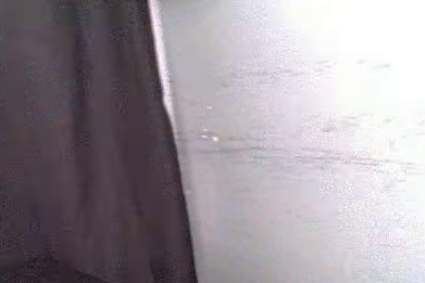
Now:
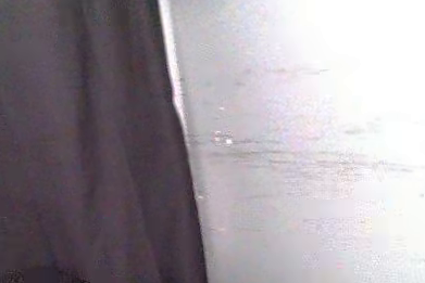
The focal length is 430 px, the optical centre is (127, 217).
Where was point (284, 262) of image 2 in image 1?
[267, 252]
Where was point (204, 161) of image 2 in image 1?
[192, 157]
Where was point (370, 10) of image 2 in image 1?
[344, 19]
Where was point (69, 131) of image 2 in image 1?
[64, 129]
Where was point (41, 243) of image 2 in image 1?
[37, 236]
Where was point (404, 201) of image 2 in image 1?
[376, 193]
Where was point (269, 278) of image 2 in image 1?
[253, 267]
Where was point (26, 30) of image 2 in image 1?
[23, 32]
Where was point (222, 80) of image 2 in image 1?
[209, 81]
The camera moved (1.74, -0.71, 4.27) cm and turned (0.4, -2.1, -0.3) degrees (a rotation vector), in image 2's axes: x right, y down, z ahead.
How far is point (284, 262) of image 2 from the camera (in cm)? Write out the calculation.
Match in image 1: (267, 252)
Lens distortion: small
With the camera's turn undone = (267, 252) rotated by (-0.4, 2.1, 0.3) degrees = (285, 256)
Shift in y = 256 − 262 = -6 px, too small to triangulate
Estimated depth ≈ 76.6 cm
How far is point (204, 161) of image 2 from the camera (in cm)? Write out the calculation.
Match in image 1: (192, 157)
Lens distortion: small
With the camera's turn undone = (192, 157) rotated by (-0.4, 2.1, 0.3) degrees = (208, 160)
Shift in x = 208 − 204 = 4 px, too small to triangulate
Estimated depth ≈ 83.1 cm
